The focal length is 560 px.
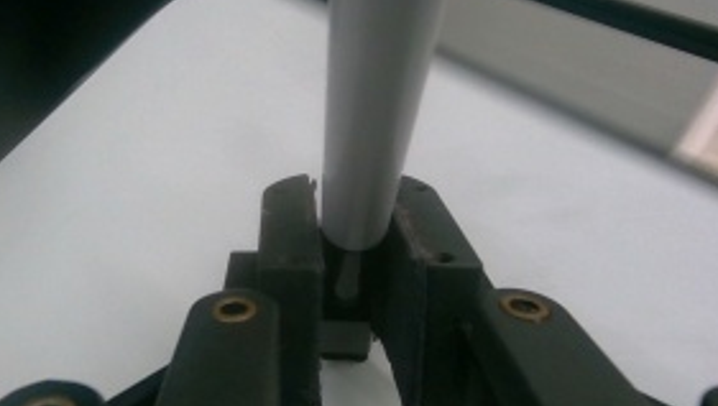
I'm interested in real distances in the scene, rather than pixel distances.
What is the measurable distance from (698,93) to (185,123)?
1426 millimetres

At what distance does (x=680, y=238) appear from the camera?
11.4cm

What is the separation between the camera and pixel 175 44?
18.3cm

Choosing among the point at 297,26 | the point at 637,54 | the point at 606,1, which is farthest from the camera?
the point at 637,54

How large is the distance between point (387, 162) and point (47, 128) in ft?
0.515

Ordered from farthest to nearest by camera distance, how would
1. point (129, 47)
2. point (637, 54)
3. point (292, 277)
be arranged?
1. point (637, 54)
2. point (129, 47)
3. point (292, 277)

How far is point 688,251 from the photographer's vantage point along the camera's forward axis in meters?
0.112

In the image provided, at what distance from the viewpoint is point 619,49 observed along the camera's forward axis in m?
1.349

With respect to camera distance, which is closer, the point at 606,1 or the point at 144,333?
the point at 144,333

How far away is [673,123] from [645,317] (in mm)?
1445

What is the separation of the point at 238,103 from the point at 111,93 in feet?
0.175

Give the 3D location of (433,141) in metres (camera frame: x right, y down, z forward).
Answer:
(0.018, -0.015, 0.138)

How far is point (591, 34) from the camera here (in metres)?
1.362

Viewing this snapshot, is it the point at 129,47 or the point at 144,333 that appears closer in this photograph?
the point at 144,333

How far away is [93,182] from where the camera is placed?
163 millimetres

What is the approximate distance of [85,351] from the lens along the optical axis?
0.135 m

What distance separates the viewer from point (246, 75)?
166mm

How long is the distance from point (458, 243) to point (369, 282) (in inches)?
0.71

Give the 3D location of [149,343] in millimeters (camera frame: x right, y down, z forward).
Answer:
(-51, 35, 132)

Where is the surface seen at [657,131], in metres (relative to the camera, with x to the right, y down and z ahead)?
(0.700, -0.170, 1.392)

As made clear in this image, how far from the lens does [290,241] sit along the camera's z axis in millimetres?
82

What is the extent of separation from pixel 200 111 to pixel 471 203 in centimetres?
8.7

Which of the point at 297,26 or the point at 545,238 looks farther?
the point at 297,26
